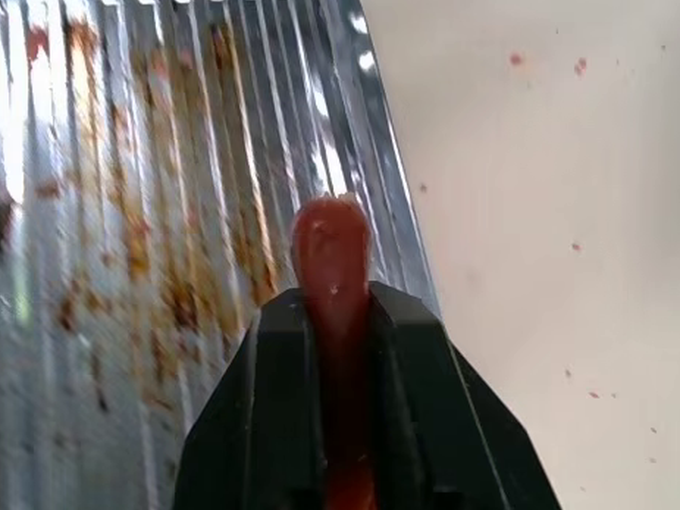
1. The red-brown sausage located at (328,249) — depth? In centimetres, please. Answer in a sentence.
The distance between the lens and the red-brown sausage located at (328,249) is 8.3 centimetres.
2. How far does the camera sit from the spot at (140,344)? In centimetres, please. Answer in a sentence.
The spot at (140,344) lies at roughly 16.0 centimetres from the camera.
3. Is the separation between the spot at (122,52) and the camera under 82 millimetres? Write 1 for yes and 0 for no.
0
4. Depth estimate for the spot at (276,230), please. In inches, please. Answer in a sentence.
The spot at (276,230) appears at a camera distance of 7.0 inches.
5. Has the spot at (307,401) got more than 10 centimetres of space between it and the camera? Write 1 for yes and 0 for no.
0
